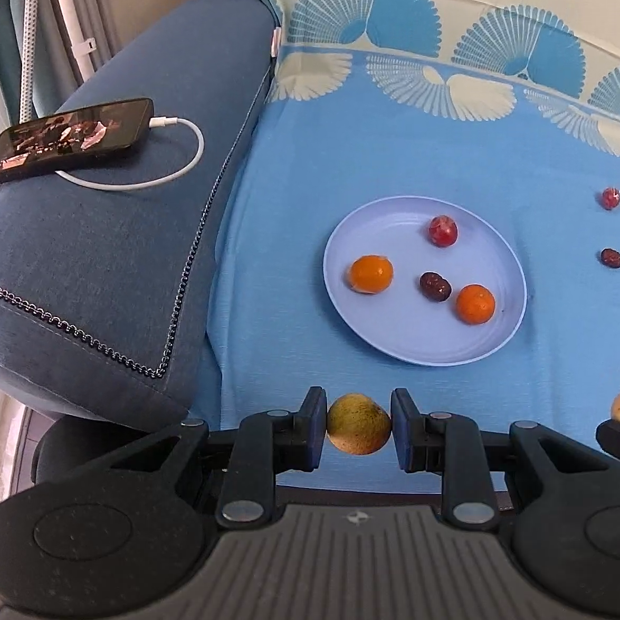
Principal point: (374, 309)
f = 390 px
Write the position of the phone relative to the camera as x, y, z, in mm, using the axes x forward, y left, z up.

(219, 214, 123)

